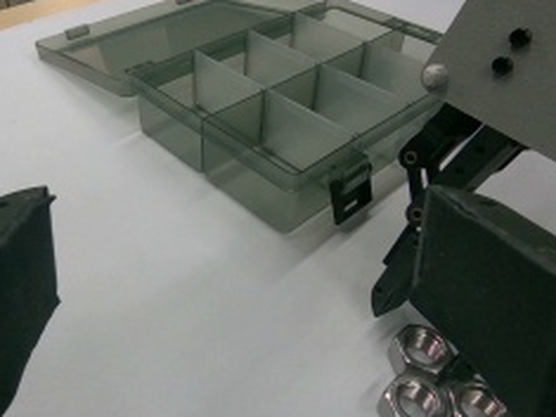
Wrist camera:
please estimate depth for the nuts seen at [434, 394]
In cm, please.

It's about 19.7cm away.

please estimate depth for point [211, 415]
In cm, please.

It's about 19.2cm away.

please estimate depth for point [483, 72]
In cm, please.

It's about 12.3cm away.

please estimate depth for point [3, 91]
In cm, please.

It's about 33.9cm away.

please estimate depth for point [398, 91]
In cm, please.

It's about 34.8cm away.

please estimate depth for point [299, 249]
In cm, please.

It's about 26.0cm away.

